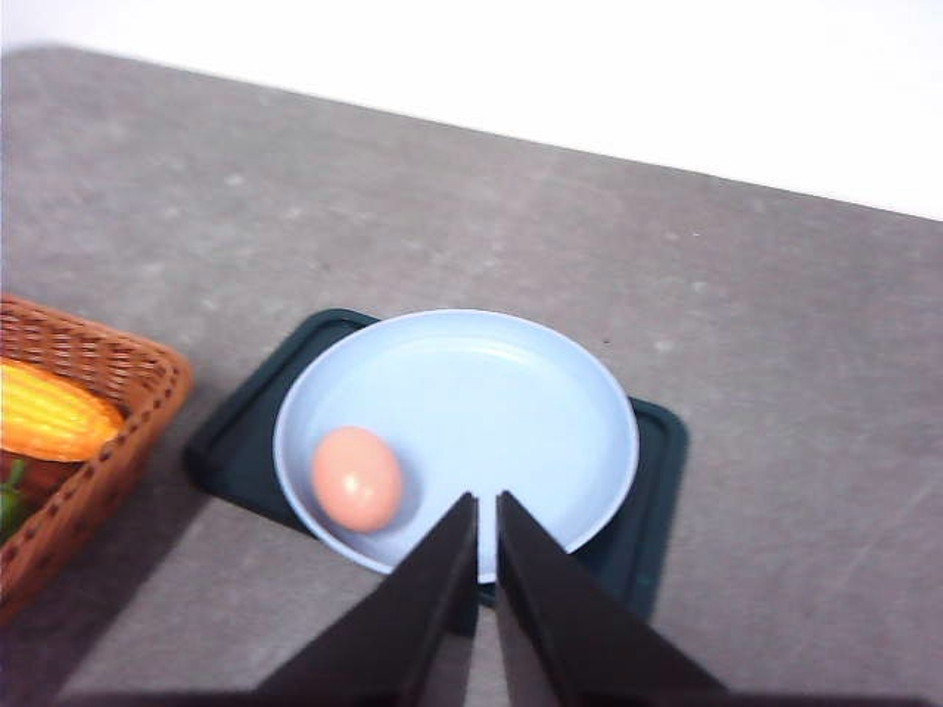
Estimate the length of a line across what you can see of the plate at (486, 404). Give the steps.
Physical span: about 19.5 cm
Edges: (276, 425), (635, 462)
Span in pixels = sqrt((635 - 276)^2 + (462 - 425)^2) = 361 px
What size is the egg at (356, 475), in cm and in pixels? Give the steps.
Physical span: about 5.2 cm
Edges: (356, 427), (356, 530)
Span in pixels = 530 - 427 = 103 px
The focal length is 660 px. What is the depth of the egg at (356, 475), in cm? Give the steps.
Distance = focal length * physical span / span in pixels = 660 * 5.2 / 103 = 33.3 cm
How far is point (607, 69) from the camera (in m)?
0.647
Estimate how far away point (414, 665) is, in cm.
6.9
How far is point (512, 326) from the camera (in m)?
0.439
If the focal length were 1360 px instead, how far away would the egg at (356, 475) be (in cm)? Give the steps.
Distance = focal length * physical span / span in pixels = 1360 * 5.2 / 103 = 68.7 cm
